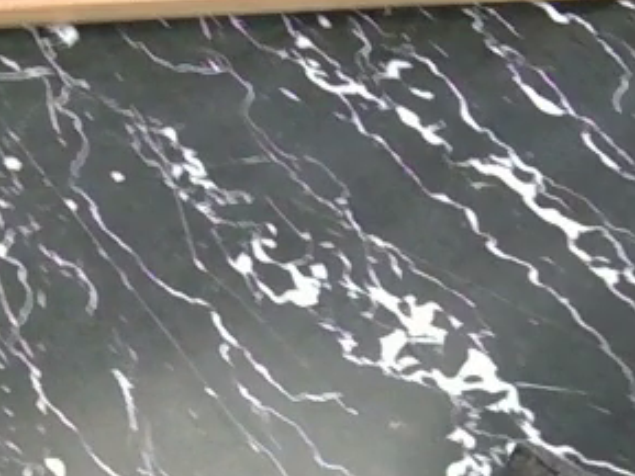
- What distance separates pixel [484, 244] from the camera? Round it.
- 46 cm
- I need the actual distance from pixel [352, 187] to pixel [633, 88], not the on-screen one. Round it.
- 18 cm
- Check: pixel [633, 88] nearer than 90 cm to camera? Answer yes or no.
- Yes
